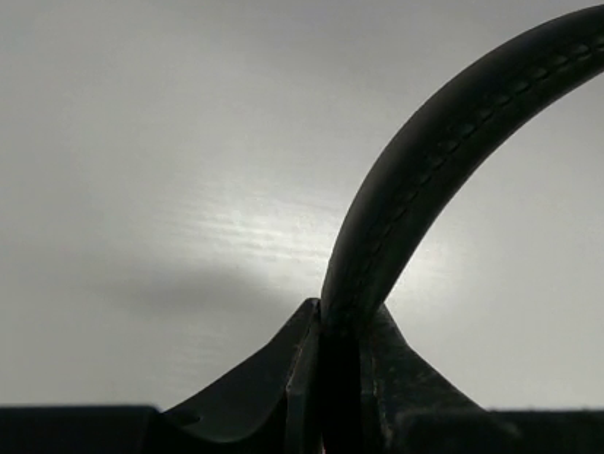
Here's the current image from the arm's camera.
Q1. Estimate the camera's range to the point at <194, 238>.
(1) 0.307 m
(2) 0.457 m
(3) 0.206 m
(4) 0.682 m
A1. 1

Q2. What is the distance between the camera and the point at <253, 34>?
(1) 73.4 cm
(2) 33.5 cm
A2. 2

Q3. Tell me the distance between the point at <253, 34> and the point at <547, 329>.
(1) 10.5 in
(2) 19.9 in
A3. 1

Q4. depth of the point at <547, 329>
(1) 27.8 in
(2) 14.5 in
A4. 2

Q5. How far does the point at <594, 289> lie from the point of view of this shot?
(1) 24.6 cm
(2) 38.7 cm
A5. 2

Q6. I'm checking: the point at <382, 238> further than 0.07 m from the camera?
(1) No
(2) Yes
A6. 2

